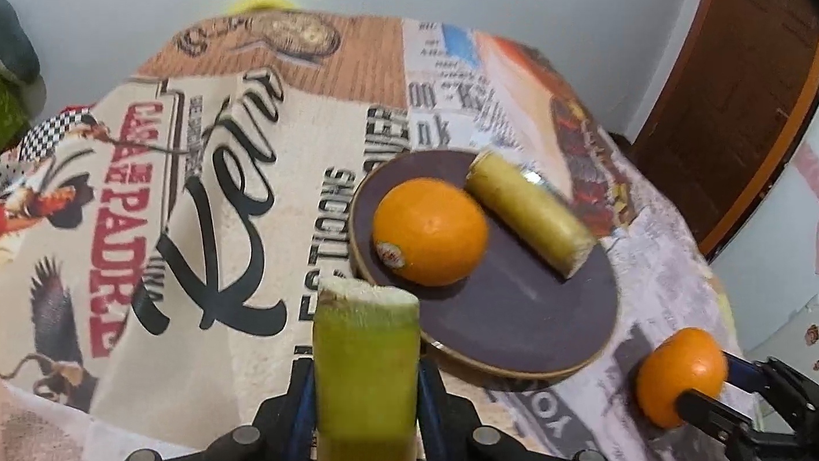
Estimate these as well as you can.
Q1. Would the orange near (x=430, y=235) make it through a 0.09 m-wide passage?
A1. Yes.

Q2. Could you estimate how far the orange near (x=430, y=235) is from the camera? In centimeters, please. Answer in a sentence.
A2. From where the picture was taken, the orange near (x=430, y=235) is about 17.2 cm away.

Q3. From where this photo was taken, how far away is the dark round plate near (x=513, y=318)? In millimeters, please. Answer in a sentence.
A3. The camera sees the dark round plate near (x=513, y=318) at a depth of 198 mm.

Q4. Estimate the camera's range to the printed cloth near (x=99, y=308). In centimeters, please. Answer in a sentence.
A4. The z-distance from the camera to the printed cloth near (x=99, y=308) is 16.1 cm.

